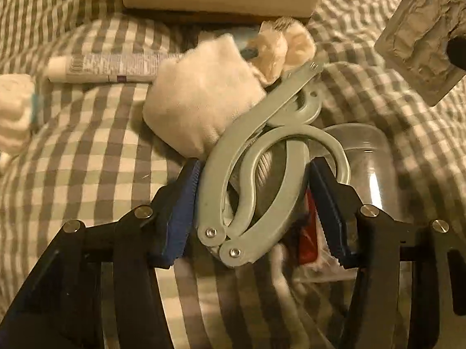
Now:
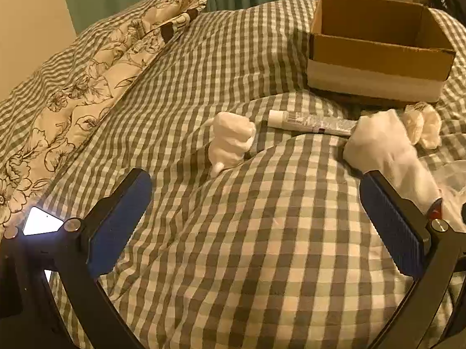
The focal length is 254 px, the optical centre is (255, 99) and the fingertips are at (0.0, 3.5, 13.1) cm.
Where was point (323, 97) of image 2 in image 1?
[145, 19]
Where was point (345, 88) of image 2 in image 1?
[172, 3]
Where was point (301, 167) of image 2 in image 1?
[80, 155]
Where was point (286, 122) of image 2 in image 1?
[70, 73]
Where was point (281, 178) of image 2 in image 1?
[52, 182]
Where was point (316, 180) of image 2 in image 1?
[98, 182]
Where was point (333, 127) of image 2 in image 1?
[139, 71]
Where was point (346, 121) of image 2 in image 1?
[161, 57]
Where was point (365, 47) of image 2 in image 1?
out of view
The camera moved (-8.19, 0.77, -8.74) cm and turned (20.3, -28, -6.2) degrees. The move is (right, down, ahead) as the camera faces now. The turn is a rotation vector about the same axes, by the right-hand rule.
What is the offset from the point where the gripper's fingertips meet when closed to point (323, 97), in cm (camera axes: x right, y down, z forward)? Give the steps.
Same point in image 1: (145, 19)
Lens distortion: too large to triangulate
Depth by eye ≈ 37.0 cm
Right of the camera ≈ 10.2 cm
Down from the camera ≈ -0.4 cm
Offset = (right, down, depth) - fingertips = (10.2, -0.4, 37.0) - (0.0, 3.5, 13.1) = (10.2, -3.9, 23.9) cm
If I closed now, would that point be between the fingertips? no
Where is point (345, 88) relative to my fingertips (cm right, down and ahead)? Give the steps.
Same point in image 1: (172, 3)
Lens distortion: too large to triangulate
Depth by eye ≈ 34.7 cm
Right of the camera ≈ 13.0 cm
Down from the camera ≈ -1.6 cm
Offset = (right, down, depth) - fingertips = (13.0, -1.6, 34.7) - (0.0, 3.5, 13.1) = (13.0, -5.1, 21.6) cm
If I closed now, would that point be between the fingertips? no
